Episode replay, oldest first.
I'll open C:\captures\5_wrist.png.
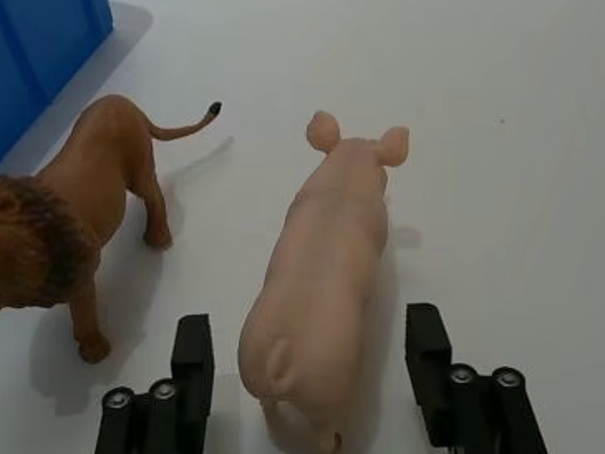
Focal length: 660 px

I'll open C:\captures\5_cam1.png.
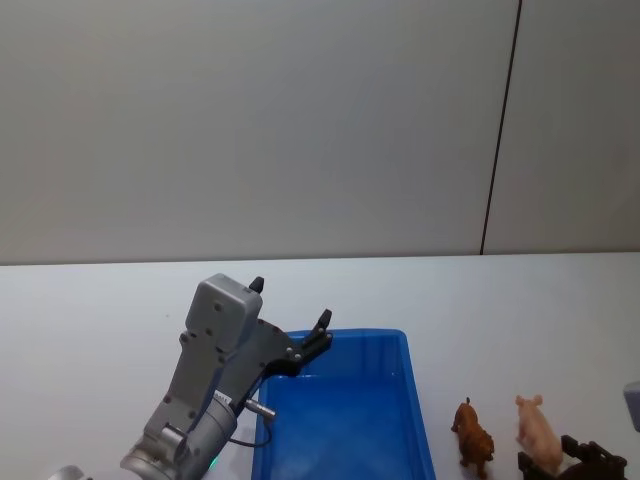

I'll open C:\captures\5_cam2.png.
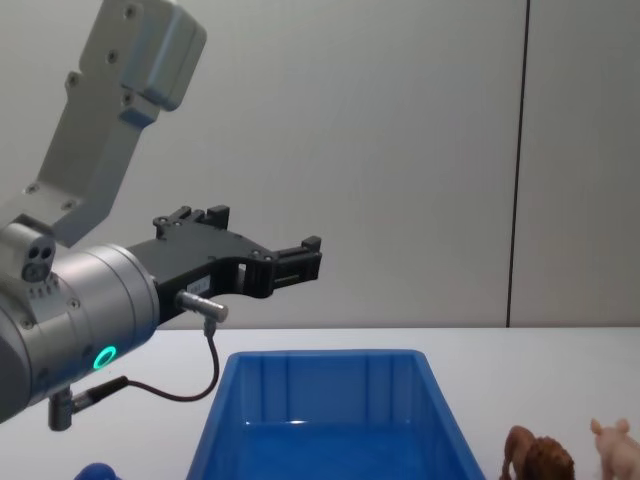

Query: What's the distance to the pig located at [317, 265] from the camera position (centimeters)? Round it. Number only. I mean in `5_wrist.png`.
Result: 17
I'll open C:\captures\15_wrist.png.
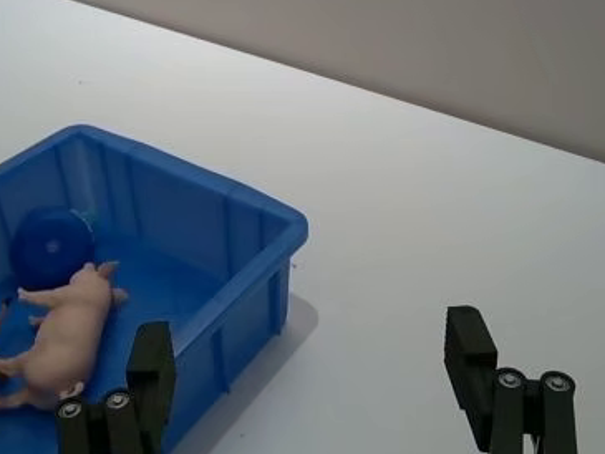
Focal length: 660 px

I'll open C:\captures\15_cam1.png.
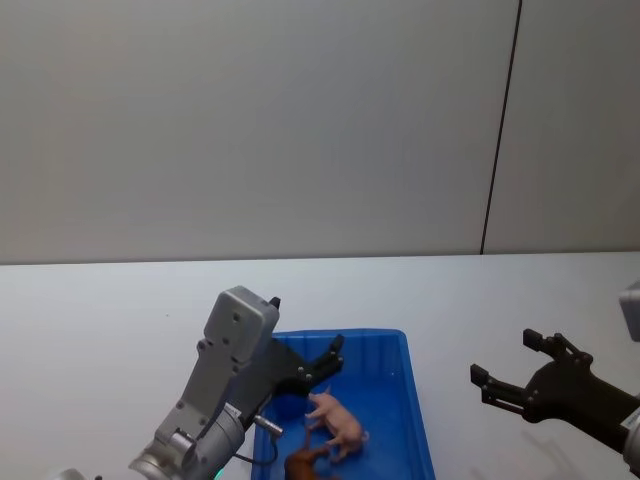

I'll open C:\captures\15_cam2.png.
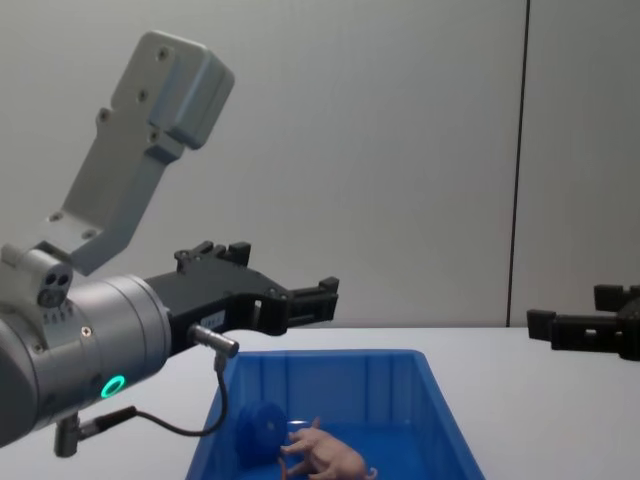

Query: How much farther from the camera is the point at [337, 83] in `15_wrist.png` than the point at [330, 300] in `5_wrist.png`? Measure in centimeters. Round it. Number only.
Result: 44
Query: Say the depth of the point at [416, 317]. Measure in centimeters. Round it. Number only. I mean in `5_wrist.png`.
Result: 17
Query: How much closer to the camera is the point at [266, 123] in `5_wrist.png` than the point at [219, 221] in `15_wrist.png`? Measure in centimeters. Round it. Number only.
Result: 11
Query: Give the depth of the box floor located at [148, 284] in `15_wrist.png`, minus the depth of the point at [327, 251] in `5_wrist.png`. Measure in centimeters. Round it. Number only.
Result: 22
